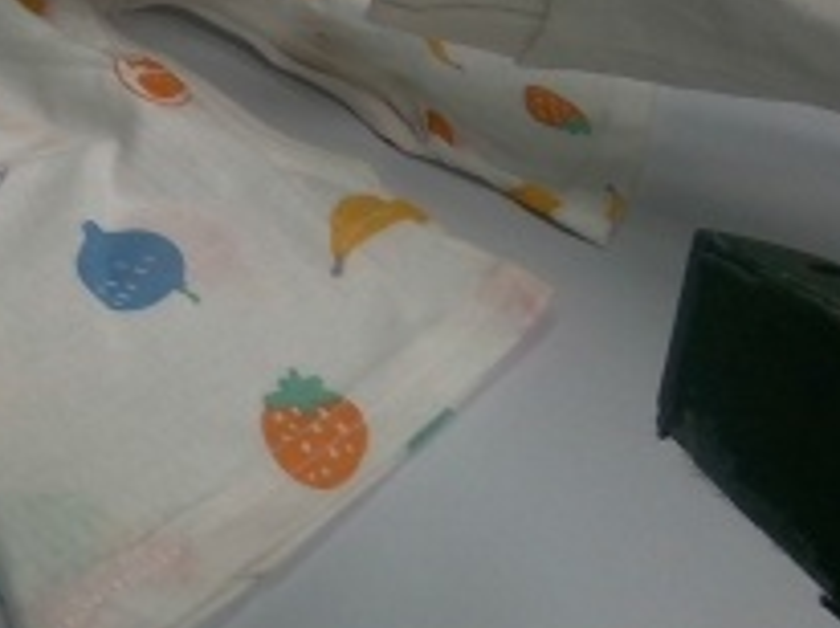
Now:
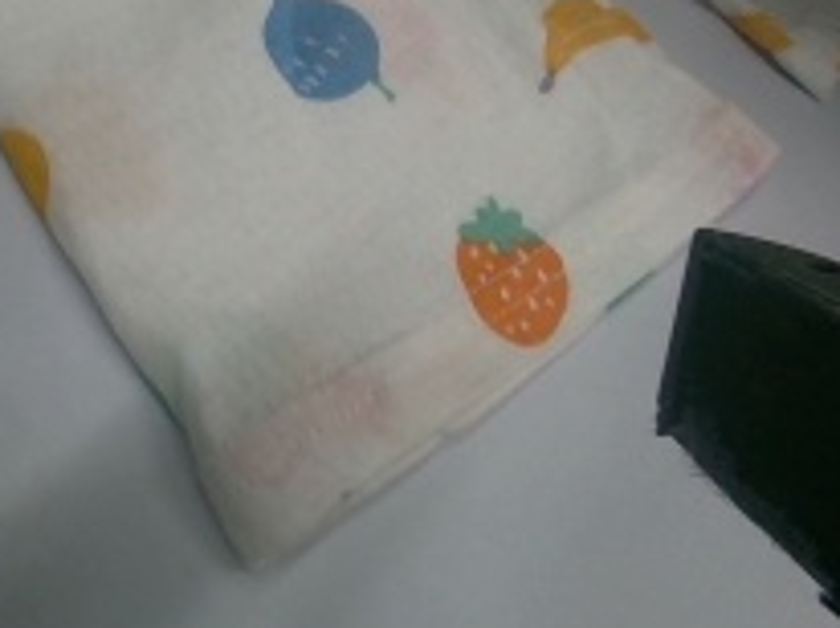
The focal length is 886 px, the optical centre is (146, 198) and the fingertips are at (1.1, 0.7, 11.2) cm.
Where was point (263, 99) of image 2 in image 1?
[79, 317]
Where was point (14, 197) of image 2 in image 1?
out of view
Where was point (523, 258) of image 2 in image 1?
[324, 415]
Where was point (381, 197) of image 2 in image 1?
[188, 382]
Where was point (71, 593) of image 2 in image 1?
out of view
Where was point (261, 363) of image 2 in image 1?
[73, 533]
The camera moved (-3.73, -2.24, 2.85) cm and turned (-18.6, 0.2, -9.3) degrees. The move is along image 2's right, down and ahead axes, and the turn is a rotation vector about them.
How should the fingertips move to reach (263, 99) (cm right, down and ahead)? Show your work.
Match in image 1: (79, 317)
Lens distortion: small
Corrected for the turn = (79, 317) rotated by (18.6, -0.2, 9.3) degrees = (80, 15)
Parallax in x = 80 − 263 = -183 px
Pixels from centre = 80 − 146 = -66 px
Depth = (focal length × move right − pixels from centre × move ahead) / parallax = (886 × (-3.73) − (-66) × 2.85) / (-183) = (-3304.78 − (-188.1)) / (-183) = -3116.68 / (-183) = 17.0 cm
Right of the camera = (x − centre x) × depth / focal length = (263 − 146) × 17.0 / 886 = 2.2 cm
Down from the camera = (y − centre y) × depth / focal length = (99 − 198) × 17.0 / 886 = -1.9 cm
From the fingertips = (right, down, depth) − fingertips = (2.2, -1.9, 17.0) − (1.1, 0.7, 11.2) = (1.1, -2.6, 5.8) cm
If I closed now, would that point be between the fingertips? no
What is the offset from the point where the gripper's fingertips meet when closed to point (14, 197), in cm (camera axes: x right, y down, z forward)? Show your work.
Match in image 1: out of view, so can't triangulate
Depth by eye ≈ 14.8 cm
Right of the camera = (x − centre x) × depth / focal length = (14 − 146) × 14.8 / 886 = -2.2 cm
Down from the camera = (y − centre y) × depth / focal length = (197 − 198) × 14.8 / 886 = 0.0 cm
From the fingertips = (right, down, depth) − fingertips = (-2.2, 0.0, 14.8) − (1.1, 0.7, 11.2) = (-3.3, -0.7, 3.6) cm
If I closed now, would that point be between the fingertips? no
